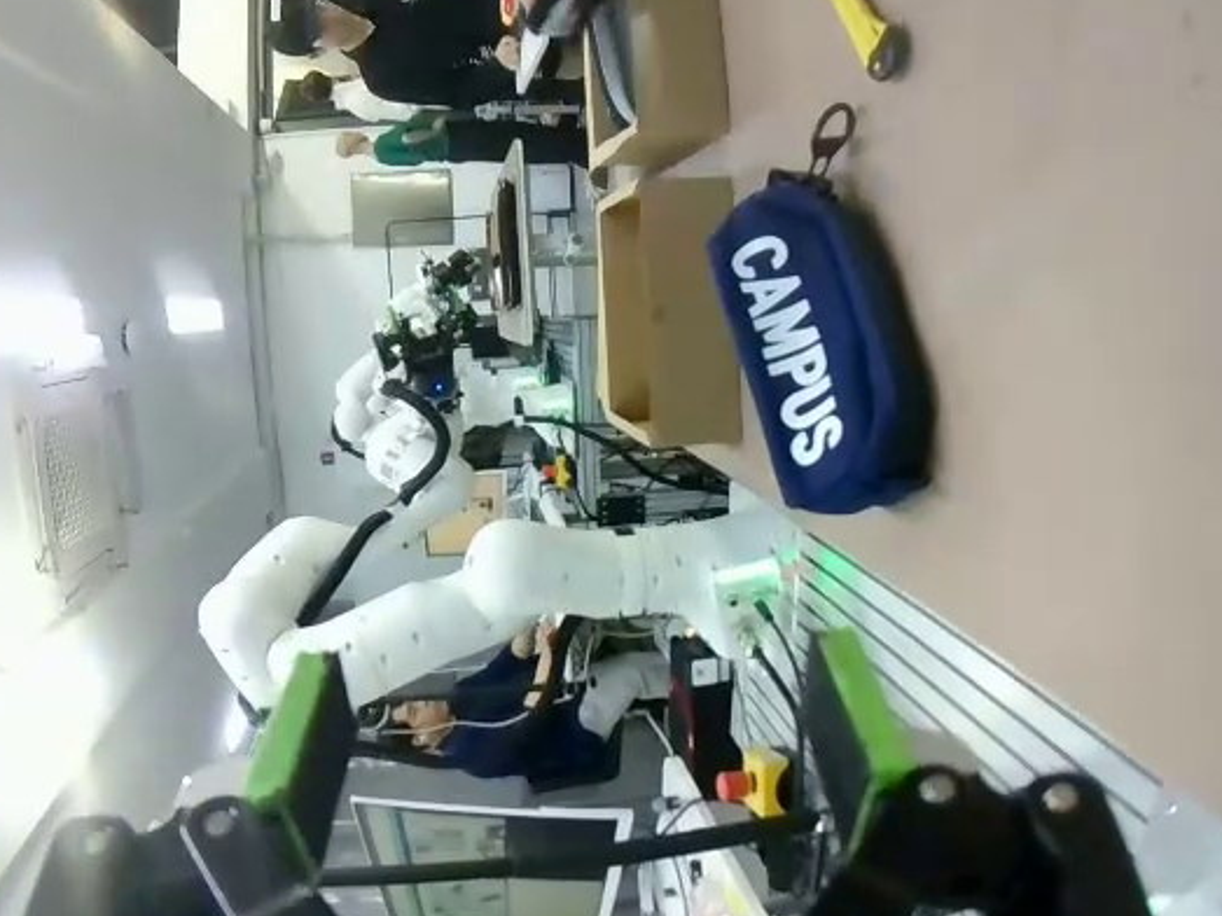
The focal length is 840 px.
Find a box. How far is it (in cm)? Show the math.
Location: (671, 375)
Edges: (666, 178), (670, 444)
Size in the image = √((670 - 666)² + (444 - 178)²) = 266 px
Actual size ≈ 23.4 cm
Depth = focal length · actual size / size in the image = 840 · 23.4 / 266 = 73.9 cm
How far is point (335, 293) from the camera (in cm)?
609.9
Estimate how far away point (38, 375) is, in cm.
270.2
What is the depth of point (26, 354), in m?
2.619
